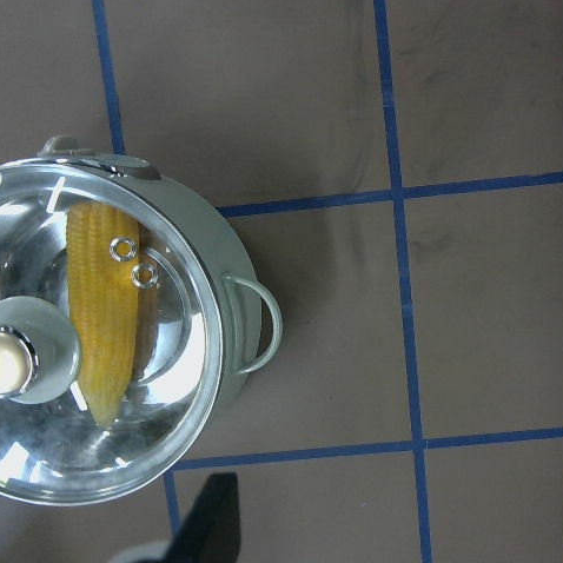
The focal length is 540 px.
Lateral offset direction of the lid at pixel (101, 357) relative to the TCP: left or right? Left
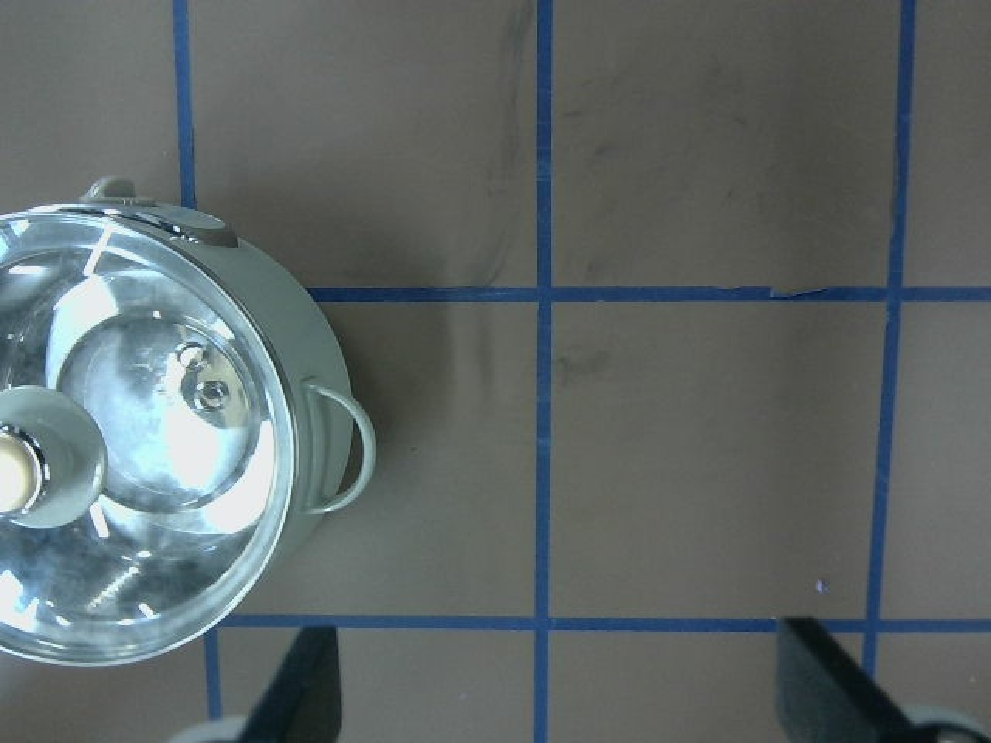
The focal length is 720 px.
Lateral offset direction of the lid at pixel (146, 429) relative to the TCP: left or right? Left
